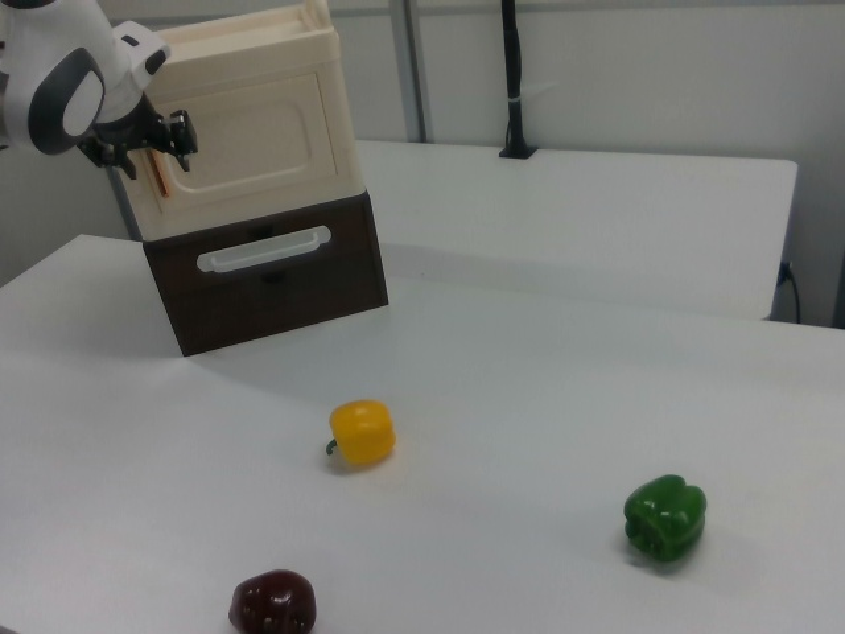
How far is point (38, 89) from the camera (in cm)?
78.2
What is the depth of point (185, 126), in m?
1.022
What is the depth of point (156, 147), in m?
1.040
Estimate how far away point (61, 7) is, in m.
0.782
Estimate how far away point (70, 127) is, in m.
0.817
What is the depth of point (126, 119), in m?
0.952
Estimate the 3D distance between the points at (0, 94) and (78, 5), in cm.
11.7
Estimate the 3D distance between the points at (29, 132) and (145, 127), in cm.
20.4
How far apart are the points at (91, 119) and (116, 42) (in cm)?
11.0
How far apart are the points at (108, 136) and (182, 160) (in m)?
0.127
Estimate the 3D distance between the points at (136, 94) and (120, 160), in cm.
15.3
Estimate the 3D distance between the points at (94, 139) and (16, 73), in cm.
24.3
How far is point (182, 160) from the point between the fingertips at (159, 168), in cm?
4.9
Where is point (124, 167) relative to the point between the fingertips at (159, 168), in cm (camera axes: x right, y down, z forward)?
-3.4, 0.5, -3.7
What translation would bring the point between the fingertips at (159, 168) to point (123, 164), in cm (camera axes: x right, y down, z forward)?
-3.6, 0.1, -3.7
